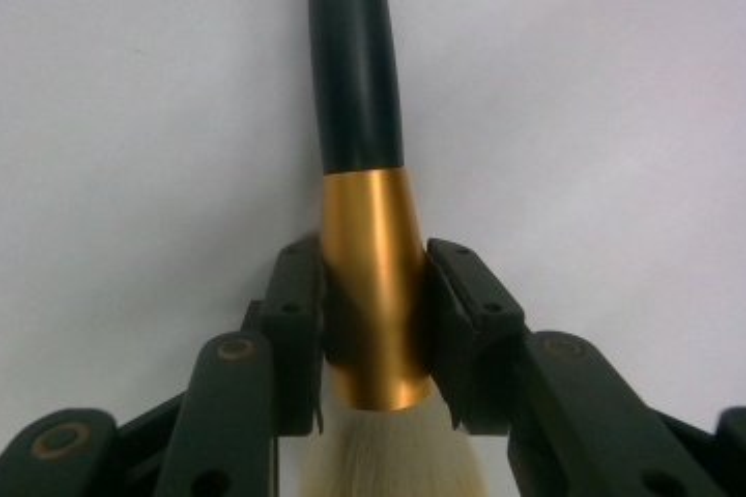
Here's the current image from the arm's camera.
Operator: How wide does the gold ferrule at (369, 235) measure in centimeters? Number only.
Robot: 1.8
Operator: What's the end-to-end length of the gold ferrule at (369, 235) in centimeters? Number only.
Robot: 4.4
